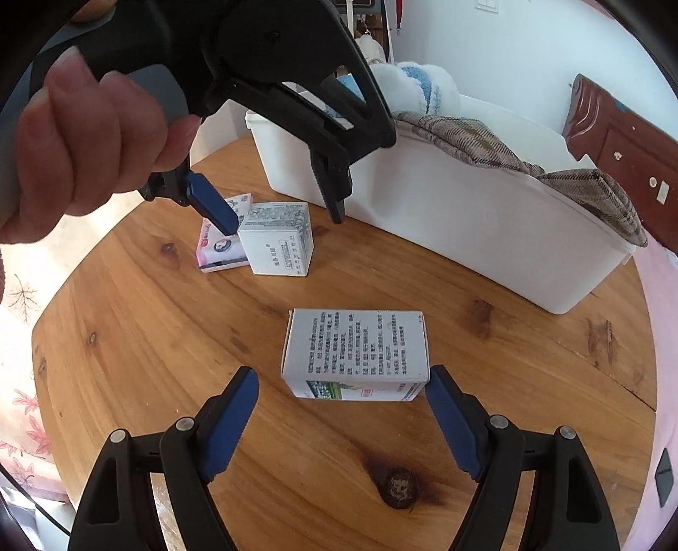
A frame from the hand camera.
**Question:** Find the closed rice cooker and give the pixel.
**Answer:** I don't see the closed rice cooker anywhere in the frame.

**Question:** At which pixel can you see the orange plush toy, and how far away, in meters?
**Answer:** I can't tell, because I don't see any orange plush toy.

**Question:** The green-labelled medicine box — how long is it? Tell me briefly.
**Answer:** I make the green-labelled medicine box about 0.060 meters.

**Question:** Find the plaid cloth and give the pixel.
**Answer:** (x=487, y=144)

